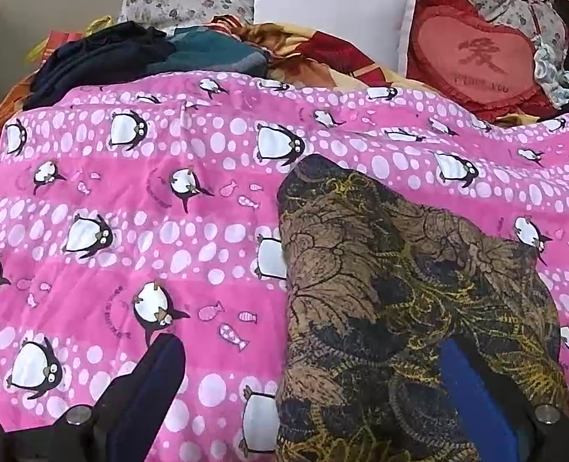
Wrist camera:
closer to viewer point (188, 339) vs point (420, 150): point (188, 339)
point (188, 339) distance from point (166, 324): 0.020 metres
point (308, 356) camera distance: 0.193 metres
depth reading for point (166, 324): 0.247 metres
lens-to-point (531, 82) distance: 0.697 metres
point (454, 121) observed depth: 0.543 metres
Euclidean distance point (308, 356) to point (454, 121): 0.506 metres
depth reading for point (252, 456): 0.190 metres
